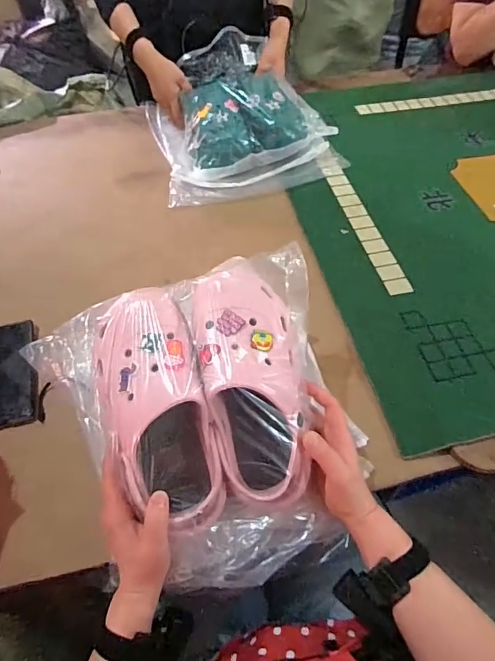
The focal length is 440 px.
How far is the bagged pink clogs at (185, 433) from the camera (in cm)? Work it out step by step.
Endpoints: (151, 287), (251, 588)
True span ≈ 33.6 cm
Apparent span = √((251 - 151)² + (588 - 287)²) = 317 px
Depth = focal length × true span / apparent span = 440 × 33.6 / 317 = 46.6 cm
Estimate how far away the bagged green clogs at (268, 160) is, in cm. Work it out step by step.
Endpoints: (169, 205), (346, 160)
True span ≈ 36.9 cm
Apparent span = √((346 - 169)² + (205 - 160)²) = 183 px
Depth = focal length × true span / apparent span = 440 × 36.9 / 183 = 88.7 cm
